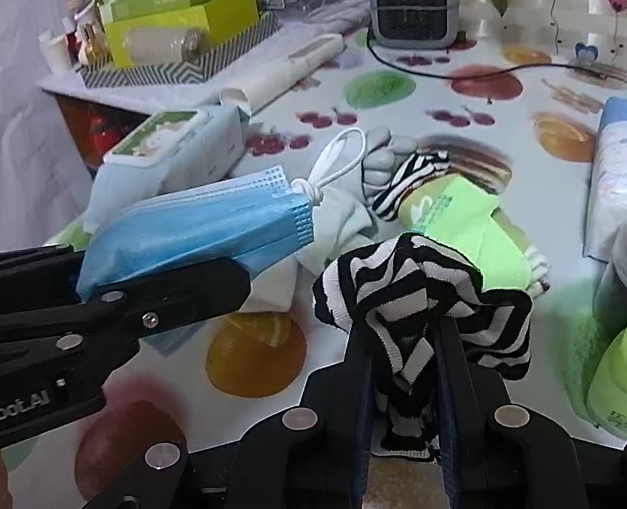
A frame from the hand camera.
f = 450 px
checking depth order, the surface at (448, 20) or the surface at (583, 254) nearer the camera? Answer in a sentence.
Between the surface at (583, 254) and the surface at (448, 20), the nearer to the camera turns out to be the surface at (583, 254).
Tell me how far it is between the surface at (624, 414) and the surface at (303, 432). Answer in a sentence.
The estimated distance from the surface at (303, 432) to the surface at (624, 414) is 170 mm.
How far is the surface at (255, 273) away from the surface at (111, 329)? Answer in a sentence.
The distance separating the surface at (255, 273) and the surface at (111, 329) is roughly 58 mm.
